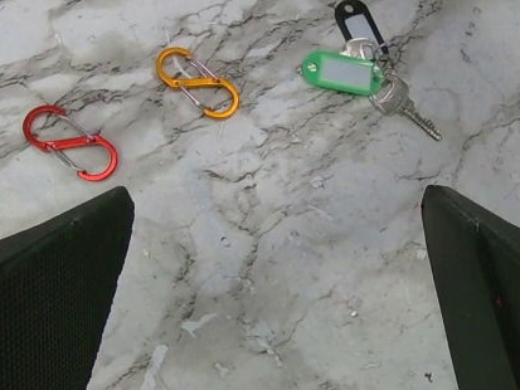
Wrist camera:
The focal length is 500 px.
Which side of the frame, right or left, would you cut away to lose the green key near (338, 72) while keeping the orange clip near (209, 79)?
Right.
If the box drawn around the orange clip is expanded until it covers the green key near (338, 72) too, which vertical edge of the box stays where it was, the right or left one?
Left.
